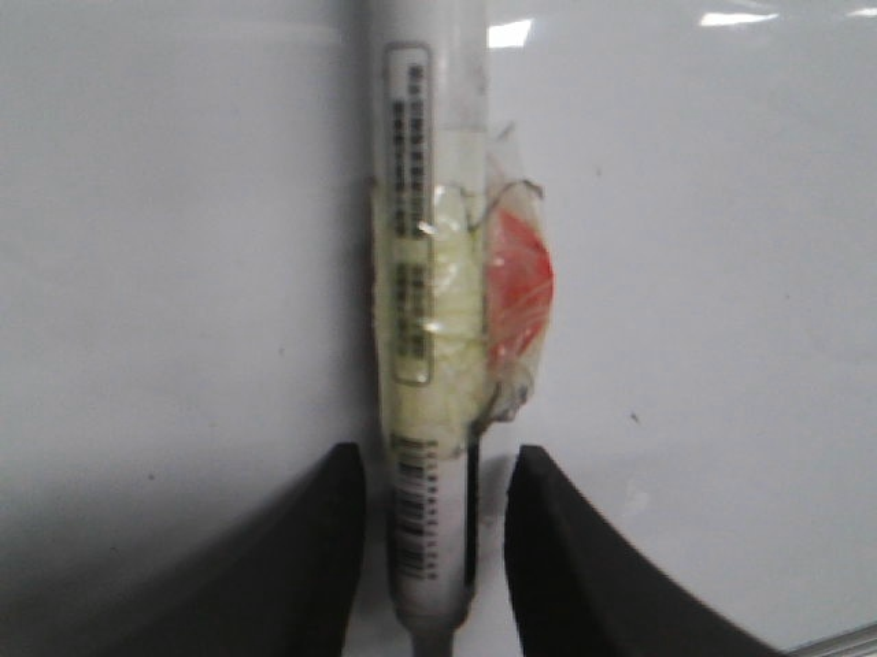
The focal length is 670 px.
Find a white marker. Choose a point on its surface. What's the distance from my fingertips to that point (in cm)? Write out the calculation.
Where the fingertips would meet: pixel (436, 493), depth ≈ 11.6 cm
White marker: pixel (428, 41), depth ≈ 7.8 cm
Forward = object depth − fingertip depth = 7.8 − 11.6 = -3.8 cm
Right of the fingertips ≈ -0.1 cm
Down from the fingertips ≈ -6.3 cm
Distance = √(forward² + right² + down²) = √((-3.8)² + (-0.1)² + (-6.3)²) = 7.4 cm
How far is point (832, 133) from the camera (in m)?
0.123
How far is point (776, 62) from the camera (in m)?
0.115
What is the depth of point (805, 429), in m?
0.145
